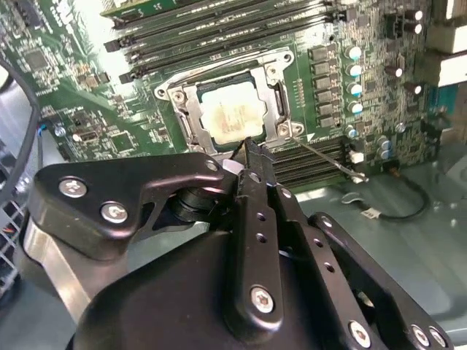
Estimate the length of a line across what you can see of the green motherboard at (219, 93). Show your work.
True span ≈ 29.3 cm
Edge pixels: (36, 93), (428, 93)
Span in the image = 428 − 36 = 392 px
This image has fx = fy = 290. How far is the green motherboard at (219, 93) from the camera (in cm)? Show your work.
Depth = focal length × true span ÷ span in the image = 290 × 29.3 ÷ 392 = 21.7 cm
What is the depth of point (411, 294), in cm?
16.9
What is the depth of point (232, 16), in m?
0.186
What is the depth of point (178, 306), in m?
0.060
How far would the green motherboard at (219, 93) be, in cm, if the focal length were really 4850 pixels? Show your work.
Depth = focal length × true span ÷ span in the image = 4850 × 29.3 ÷ 392 = 362.5 cm
